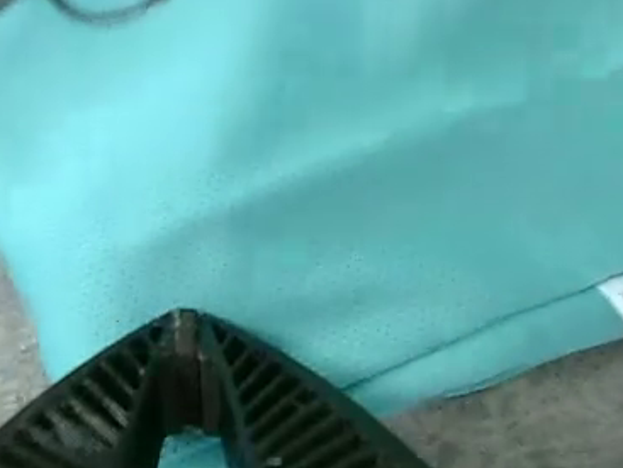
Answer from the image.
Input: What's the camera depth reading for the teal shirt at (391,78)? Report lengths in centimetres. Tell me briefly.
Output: Somewhere near 13.7 cm.
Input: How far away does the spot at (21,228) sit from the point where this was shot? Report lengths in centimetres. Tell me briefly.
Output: I'd estimate 13.4 cm.
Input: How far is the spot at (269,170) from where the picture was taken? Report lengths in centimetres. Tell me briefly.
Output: Approximately 13.4 cm.
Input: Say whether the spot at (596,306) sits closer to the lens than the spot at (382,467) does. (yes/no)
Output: no
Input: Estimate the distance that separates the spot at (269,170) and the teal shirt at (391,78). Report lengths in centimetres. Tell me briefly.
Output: Looks like 2.7 cm.
